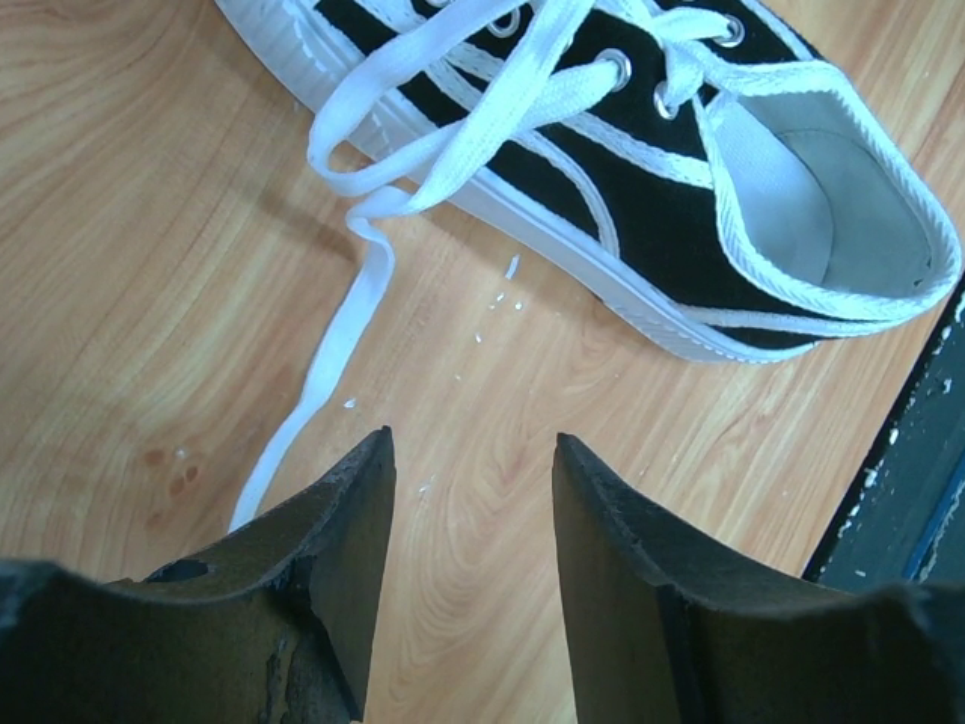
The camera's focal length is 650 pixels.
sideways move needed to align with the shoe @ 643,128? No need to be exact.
right 4 centimeters

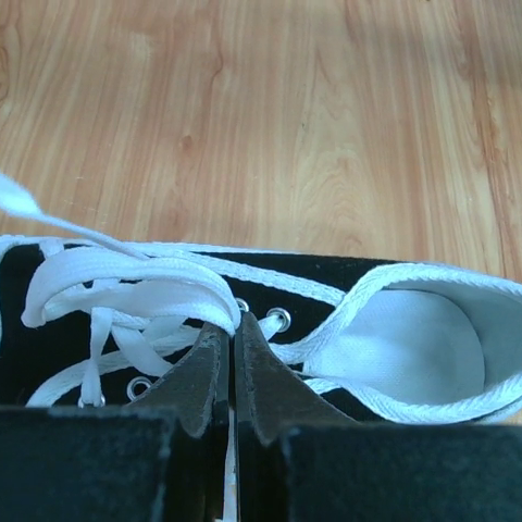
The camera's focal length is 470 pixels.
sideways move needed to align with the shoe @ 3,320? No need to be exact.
left 7 centimeters

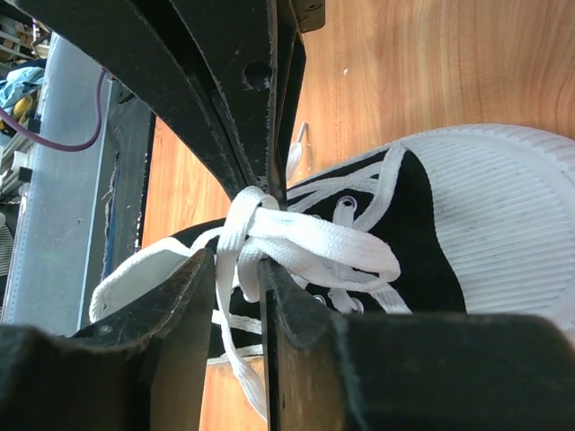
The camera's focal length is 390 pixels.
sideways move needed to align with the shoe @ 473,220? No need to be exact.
right 8 centimeters

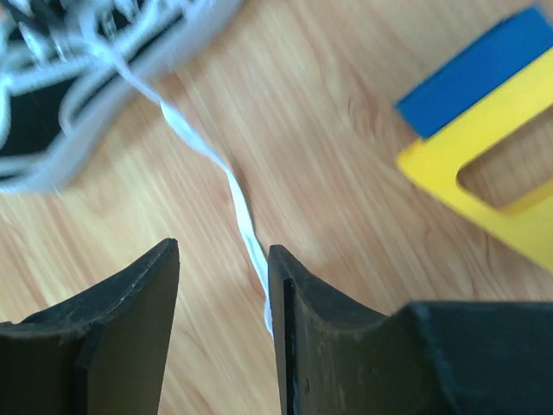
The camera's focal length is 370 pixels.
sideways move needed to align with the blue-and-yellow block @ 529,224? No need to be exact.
right 14 centimeters

